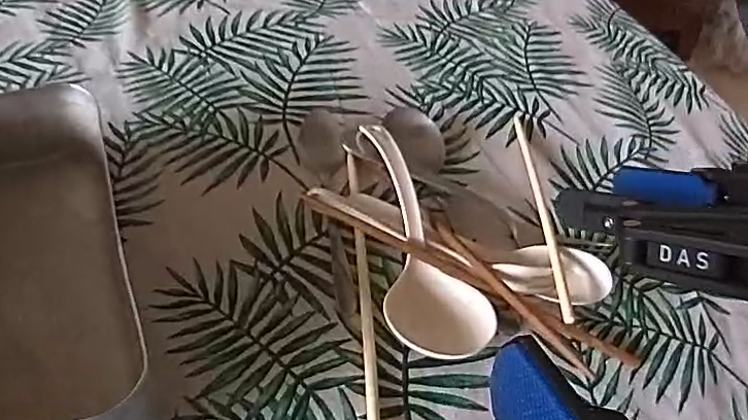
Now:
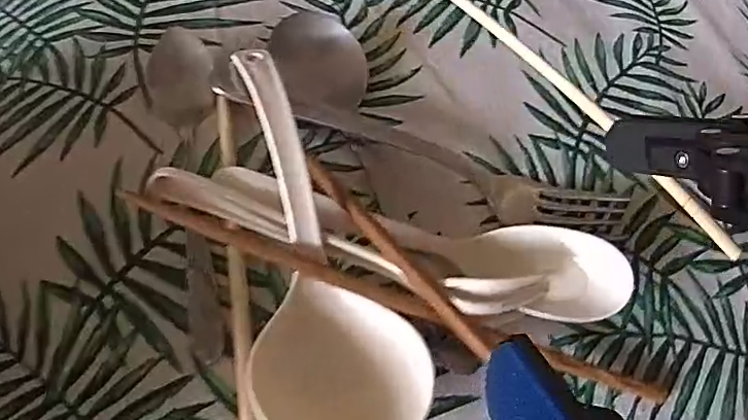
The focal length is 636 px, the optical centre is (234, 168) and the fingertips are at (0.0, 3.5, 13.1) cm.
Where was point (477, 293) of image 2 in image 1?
[522, 279]
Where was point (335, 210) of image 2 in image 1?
[429, 229]
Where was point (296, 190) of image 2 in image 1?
[409, 206]
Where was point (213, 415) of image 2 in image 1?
[351, 346]
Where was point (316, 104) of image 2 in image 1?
[413, 167]
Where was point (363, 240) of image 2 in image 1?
[449, 246]
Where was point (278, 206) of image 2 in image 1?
[396, 217]
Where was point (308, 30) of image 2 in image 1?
[406, 119]
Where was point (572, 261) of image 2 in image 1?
[577, 270]
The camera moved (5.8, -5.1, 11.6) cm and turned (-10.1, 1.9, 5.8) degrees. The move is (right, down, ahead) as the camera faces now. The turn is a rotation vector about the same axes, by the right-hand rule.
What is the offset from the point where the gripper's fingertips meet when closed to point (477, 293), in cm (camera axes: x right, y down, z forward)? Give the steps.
In image 1: (522, 279)
Lens distortion: large, but it mostly cancels out here
Without the rotation = (522, 279) rotated by (10.1, -1.9, -5.8) degrees = (498, 137)
Parallax in y = 137 - 293 = -156 px
Pixels from centre = 137 - 168 = -31 px
Depth = (focal length * move down - pixels from centre * move ahead) / parallax = (636 * (-5.1) - (-31) * 11.6) / (-156) = (-3243.6 - (-359.6)) / (-156) = -2884 / (-156) = 18.5 cm
Right of the camera ≈ 7.6 cm
Down from the camera ≈ 3.9 cm
Offset = (right, down, depth) - fingertips = (7.6, 3.9, 18.5) - (0.0, 3.5, 13.1) = (7.6, 0.4, 5.4) cm
Would closing now pinch that exact spot? no
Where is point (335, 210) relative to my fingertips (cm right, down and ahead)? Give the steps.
In image 1: (429, 229)
Lens distortion: small
Without the rotation = (429, 229) rotated by (10.1, -1.9, -5.8) degrees = (406, 98)
Parallax in y = 98 - 210 = -112 px
Pixels from centre = 98 - 168 = -70 px
Depth = (focal length * move down - pixels from centre * move ahead) / parallax = (636 * (-5.1) - (-70) * 11.6) / (-112) = (-3243.6 - (-812)) / (-112) = -2431.6 / (-112) = 21.7 cm
Right of the camera = (x - centre x) * depth / focal length = (335 - 234) * 21.7 / 636 = 3.4 cm
Down from the camera = (y - centre y) * depth / focal length = (210 - 168) * 21.7 / 636 = 1.4 cm
Offset = (right, down, depth) - fingertips = (3.4, 1.4, 21.7) - (0.0, 3.5, 13.1) = (3.4, -2.1, 8.6) cm
Would closing now pinch that exact spot? no
